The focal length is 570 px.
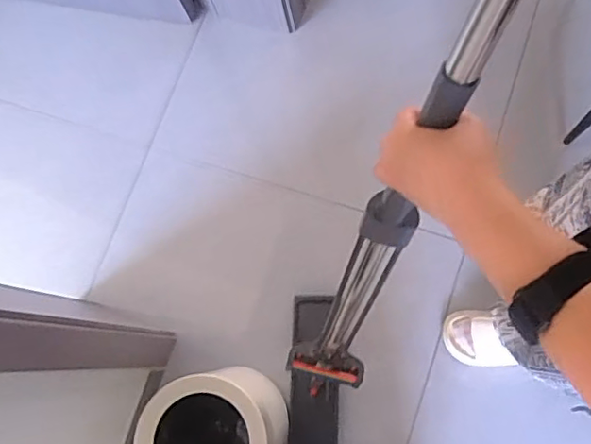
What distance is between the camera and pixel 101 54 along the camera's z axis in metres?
1.63

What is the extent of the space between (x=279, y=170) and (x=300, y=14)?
1.319 feet

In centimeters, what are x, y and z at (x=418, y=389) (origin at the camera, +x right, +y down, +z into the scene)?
(28.1, 38.1, 130.0)

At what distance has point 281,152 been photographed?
1441 millimetres

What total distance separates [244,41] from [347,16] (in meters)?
0.27

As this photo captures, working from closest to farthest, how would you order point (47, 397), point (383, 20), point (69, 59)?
point (47, 397), point (383, 20), point (69, 59)

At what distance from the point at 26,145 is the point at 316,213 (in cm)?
84.1

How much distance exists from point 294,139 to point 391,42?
359 millimetres

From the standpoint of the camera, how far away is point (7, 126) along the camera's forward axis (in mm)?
1622

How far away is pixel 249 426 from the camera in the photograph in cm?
101.7

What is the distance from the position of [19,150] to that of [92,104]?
245mm

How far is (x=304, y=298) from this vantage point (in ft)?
4.25

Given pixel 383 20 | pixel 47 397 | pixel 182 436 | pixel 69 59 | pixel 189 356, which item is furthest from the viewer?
pixel 69 59

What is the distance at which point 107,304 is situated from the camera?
142.8 centimetres

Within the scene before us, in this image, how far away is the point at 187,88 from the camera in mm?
1433

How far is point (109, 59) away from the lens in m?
1.62

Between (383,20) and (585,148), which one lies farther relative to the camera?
(383,20)

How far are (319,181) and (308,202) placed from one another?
0.202 feet

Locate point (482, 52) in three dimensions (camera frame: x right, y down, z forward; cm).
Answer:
(12.4, -11.2, 37.5)

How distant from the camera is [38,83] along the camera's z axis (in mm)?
1616

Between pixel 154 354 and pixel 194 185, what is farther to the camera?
pixel 194 185

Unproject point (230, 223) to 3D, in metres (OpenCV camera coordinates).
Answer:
(-0.164, 0.003, 1.459)
